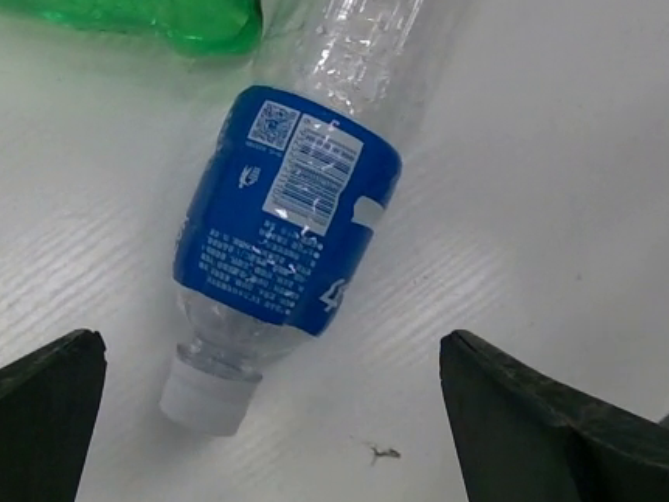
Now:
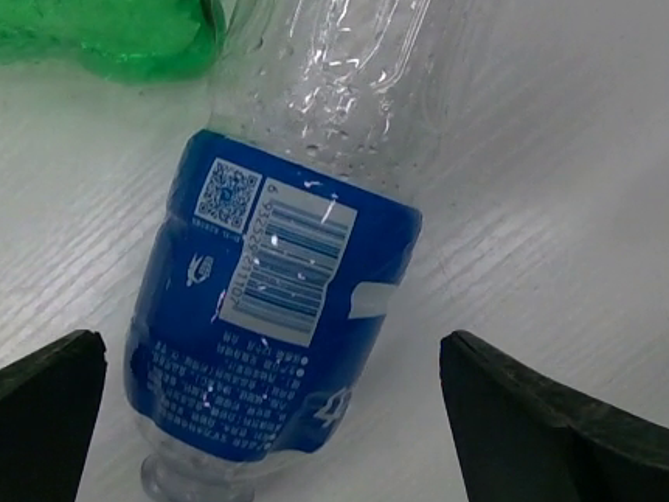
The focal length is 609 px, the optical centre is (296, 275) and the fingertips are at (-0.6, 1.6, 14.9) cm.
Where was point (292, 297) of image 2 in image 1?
[316, 197]
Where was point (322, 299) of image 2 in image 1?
[335, 202]
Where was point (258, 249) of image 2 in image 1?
[294, 162]
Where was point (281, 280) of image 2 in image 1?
[309, 185]
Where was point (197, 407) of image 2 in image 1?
[241, 275]
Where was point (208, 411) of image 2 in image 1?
[249, 278]
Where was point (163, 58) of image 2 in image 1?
[218, 40]
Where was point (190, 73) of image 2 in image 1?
[240, 51]
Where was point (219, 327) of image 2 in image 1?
[262, 216]
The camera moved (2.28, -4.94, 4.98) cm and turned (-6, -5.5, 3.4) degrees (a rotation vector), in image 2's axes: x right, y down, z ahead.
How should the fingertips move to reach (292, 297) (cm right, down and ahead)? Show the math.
In image 1: (316, 197)
Lens distortion: small
Without the rotation = (316, 197) rotated by (6, 5.5, -3.4) degrees = (369, 127)
Parallax in y = 127 - 297 = -170 px
Pixels from centre = 127 - 275 = -148 px
Depth = (focal length × move down - pixels from centre × move ahead) / parallax = (609 × (-4.94) - (-148) × 4.98) / (-170) = (-3008.46 - (-737.04)) / (-170) = -2271.42 / (-170) = 13.4 cm
Right of the camera = (x - centre x) × depth / focal length = (292 - 296) × 13.4 / 609 = -0.1 cm
Down from the camera = (y - centre y) × depth / focal length = (297 - 275) × 13.4 / 609 = 0.5 cm
From the fingertips = (right, down, depth) - fingertips = (-0.1, 0.5, 13.4) - (-0.6, 1.6, 14.9) = (0.5, -1.1, -1.5) cm
Is that point where the fingertips would close? no
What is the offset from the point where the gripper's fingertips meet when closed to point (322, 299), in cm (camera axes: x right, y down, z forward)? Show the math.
In image 1: (335, 202)
Lens distortion: small
Without the rotation = (335, 202) rotated by (6, 5.5, -3.4) degrees = (389, 131)
Parallax in y = 131 - 299 = -168 px
Pixels from centre = 131 - 275 = -144 px
Depth = (focal length × move down - pixels from centre × move ahead) / parallax = (609 × (-4.94) - (-144) × 4.98) / (-168) = (-3008.46 - (-717.12)) / (-168) = -2291.34 / (-168) = 13.6 cm
Right of the camera = (x - centre x) × depth / focal length = (322 - 296) × 13.6 / 609 = 0.6 cm
Down from the camera = (y - centre y) × depth / focal length = (299 - 275) × 13.6 / 609 = 0.5 cm
From the fingertips = (right, down, depth) - fingertips = (0.6, 0.5, 13.6) - (-0.6, 1.6, 14.9) = (1.2, -1.1, -1.3) cm
Is that point where the fingertips would close? maybe
